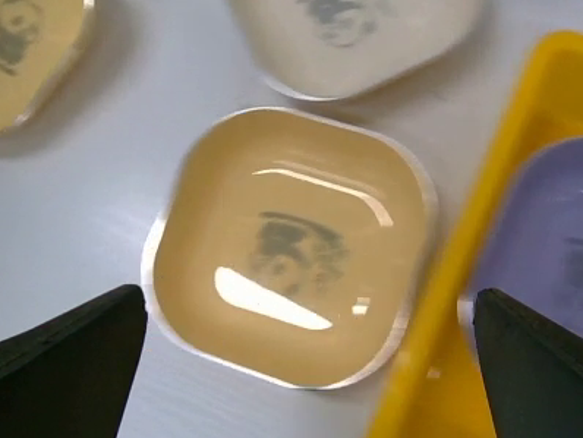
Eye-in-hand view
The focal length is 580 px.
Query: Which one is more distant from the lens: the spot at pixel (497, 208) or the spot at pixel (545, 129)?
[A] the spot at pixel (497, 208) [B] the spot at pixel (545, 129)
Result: B
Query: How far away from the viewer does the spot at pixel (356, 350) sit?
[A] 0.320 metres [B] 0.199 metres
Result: A
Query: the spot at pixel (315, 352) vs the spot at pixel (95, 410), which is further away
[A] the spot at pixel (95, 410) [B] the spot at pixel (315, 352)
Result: B
